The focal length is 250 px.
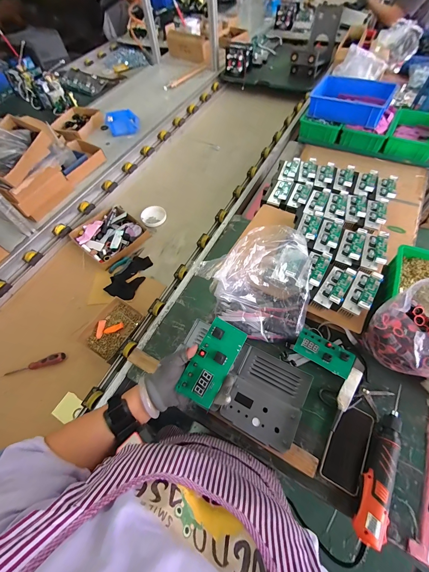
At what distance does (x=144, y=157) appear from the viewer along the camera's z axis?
1200mm

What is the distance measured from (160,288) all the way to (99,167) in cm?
65.4

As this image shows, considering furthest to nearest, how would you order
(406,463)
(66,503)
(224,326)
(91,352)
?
(91,352)
(406,463)
(224,326)
(66,503)

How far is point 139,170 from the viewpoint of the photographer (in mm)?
1156

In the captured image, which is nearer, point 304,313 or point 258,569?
point 258,569

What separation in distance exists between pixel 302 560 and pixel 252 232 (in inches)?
21.08

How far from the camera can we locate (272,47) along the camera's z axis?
1.646m

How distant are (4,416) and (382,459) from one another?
916 mm

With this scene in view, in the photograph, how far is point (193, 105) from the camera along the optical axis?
139.1 centimetres

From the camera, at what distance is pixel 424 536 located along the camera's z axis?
1.499ft

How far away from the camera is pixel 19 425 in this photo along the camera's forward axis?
647mm

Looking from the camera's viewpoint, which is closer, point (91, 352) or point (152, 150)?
point (91, 352)

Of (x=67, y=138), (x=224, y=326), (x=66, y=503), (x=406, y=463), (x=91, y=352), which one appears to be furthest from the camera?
(x=67, y=138)

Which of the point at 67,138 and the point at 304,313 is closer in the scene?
the point at 304,313

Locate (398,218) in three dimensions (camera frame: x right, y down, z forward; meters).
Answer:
(0.675, -0.248, 0.904)

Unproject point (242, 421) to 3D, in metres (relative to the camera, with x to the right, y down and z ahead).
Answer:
(0.059, 0.281, 0.511)

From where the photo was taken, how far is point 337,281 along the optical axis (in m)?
0.620

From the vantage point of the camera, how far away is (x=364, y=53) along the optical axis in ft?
3.600

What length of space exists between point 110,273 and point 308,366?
71.4 centimetres

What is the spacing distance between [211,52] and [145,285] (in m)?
1.571

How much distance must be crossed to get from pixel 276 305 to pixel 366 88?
3.621ft

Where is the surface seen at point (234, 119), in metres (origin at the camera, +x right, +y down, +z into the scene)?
(0.116, -0.952, 1.405)

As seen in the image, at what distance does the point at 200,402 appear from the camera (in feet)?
1.316
